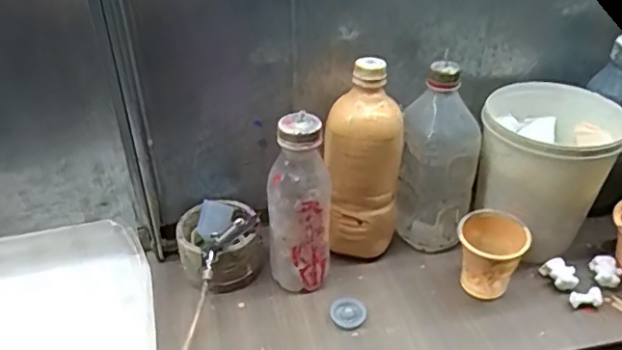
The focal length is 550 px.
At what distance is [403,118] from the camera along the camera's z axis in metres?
0.570

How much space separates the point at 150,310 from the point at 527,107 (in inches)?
18.40

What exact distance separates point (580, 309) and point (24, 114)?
61.3 cm

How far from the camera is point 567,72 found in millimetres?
646

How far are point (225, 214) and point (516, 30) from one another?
37.1 centimetres

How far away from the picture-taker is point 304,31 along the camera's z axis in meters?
0.535

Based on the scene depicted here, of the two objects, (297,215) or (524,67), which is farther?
(524,67)

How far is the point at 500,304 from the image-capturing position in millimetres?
570

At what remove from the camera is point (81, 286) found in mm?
587

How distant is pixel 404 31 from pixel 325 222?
20.8 centimetres

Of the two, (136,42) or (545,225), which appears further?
(545,225)

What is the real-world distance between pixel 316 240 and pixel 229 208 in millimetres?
114

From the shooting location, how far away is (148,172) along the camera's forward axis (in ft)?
1.789

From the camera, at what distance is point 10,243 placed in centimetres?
58.3

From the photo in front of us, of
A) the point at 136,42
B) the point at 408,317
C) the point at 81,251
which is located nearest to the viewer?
the point at 136,42

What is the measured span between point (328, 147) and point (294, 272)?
0.136m

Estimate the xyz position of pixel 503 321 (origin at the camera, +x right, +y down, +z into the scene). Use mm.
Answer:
(186, 142, 539)

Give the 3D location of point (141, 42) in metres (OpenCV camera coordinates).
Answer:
(-0.155, -0.121, 0.500)

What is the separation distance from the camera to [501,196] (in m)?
0.586

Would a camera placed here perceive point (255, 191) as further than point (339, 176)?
Yes

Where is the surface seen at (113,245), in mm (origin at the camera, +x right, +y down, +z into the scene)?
(-222, 79, 608)

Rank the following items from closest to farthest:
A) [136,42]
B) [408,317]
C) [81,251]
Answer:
[136,42] < [408,317] < [81,251]

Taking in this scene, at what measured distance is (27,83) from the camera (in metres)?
0.530
